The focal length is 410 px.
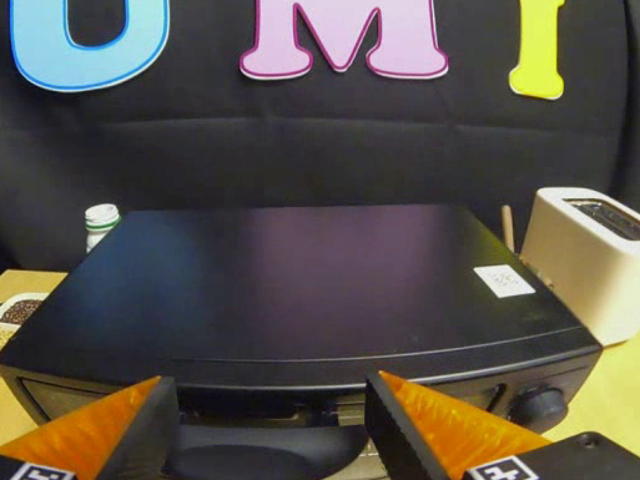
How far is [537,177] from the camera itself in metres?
0.80

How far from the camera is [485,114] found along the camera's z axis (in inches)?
27.74

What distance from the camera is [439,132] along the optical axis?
703 mm

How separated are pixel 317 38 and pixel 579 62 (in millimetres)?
610

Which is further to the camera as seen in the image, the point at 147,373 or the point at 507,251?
the point at 507,251

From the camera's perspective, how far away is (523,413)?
0.19 m

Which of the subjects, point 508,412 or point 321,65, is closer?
point 508,412

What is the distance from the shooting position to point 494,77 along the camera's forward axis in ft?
2.21

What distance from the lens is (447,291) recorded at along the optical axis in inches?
9.26

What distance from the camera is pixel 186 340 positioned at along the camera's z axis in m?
0.19

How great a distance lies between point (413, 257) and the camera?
0.27 meters

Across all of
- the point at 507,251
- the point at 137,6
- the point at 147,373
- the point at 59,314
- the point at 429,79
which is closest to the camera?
the point at 147,373

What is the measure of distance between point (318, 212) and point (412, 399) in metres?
0.24

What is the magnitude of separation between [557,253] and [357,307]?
15.67 inches

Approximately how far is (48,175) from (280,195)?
1.369 feet

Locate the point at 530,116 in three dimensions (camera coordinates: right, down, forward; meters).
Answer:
(0.443, -0.279, 0.729)

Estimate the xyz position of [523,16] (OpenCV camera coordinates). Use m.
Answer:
(0.425, -0.493, 0.625)

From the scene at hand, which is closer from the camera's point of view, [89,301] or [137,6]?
[89,301]

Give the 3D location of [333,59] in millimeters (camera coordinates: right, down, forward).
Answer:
(29, -336, 606)

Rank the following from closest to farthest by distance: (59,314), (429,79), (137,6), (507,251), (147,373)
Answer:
(147,373) → (59,314) → (507,251) → (137,6) → (429,79)

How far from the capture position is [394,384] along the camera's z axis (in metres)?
0.14

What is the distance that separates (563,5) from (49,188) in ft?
3.69

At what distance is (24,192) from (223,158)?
0.38 meters
